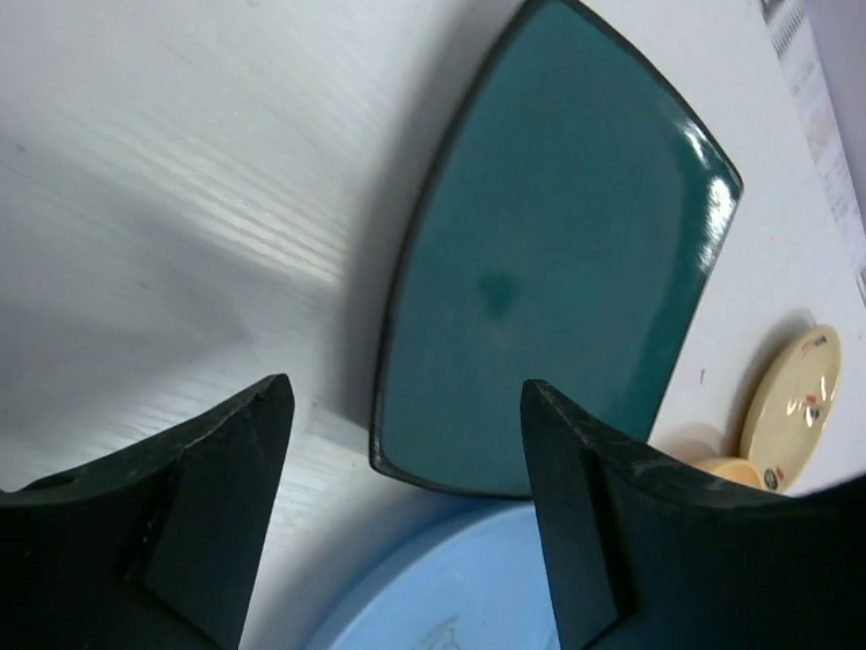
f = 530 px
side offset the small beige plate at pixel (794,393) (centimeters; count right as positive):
+31.9
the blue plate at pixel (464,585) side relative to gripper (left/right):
right
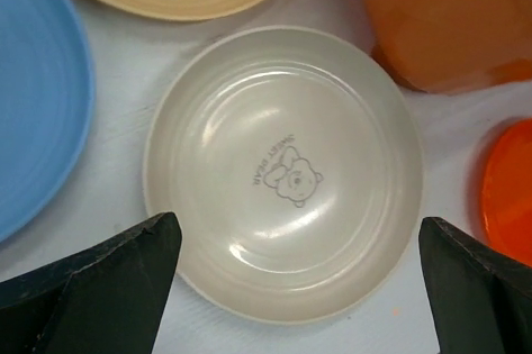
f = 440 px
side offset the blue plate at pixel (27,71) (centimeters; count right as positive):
-15.9
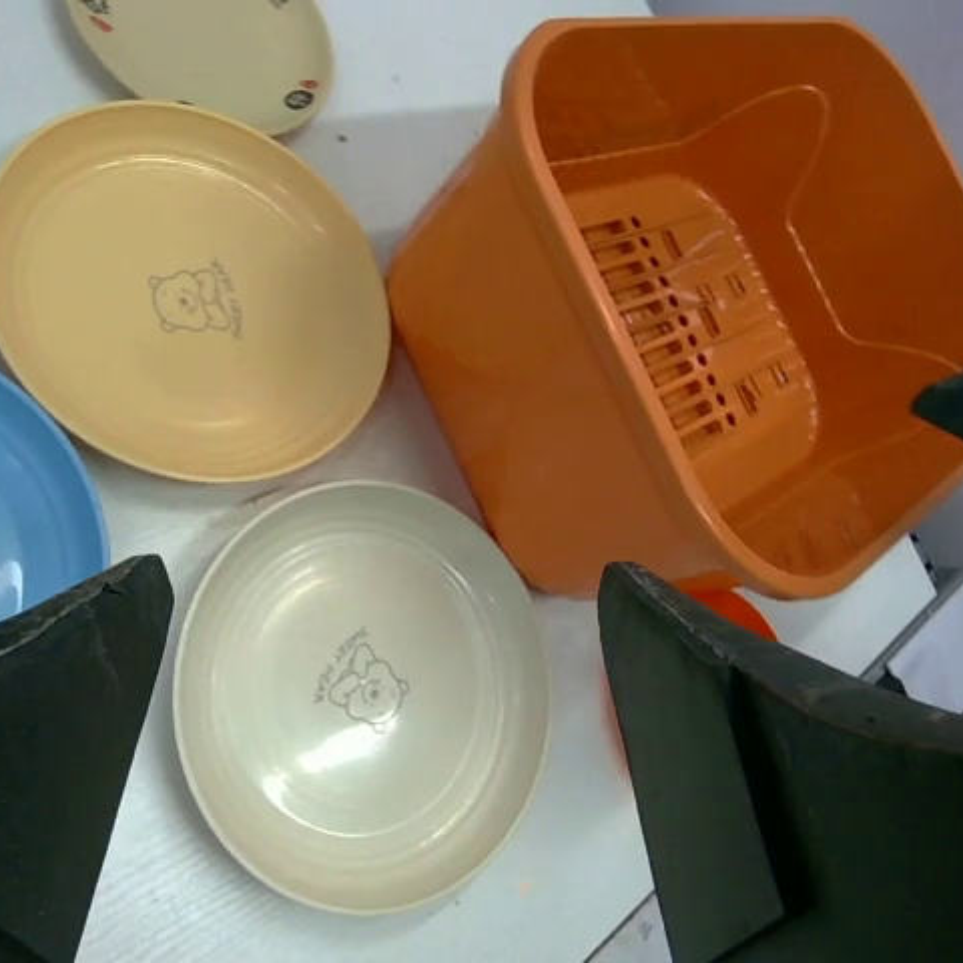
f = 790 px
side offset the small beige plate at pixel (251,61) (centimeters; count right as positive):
-8.9
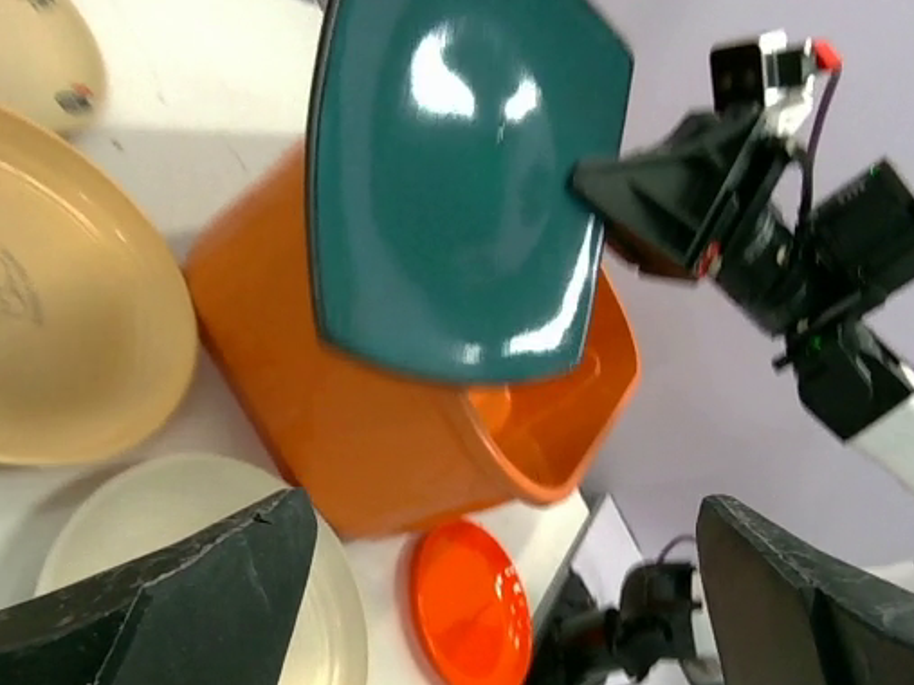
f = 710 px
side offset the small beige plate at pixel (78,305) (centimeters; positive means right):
-24.4
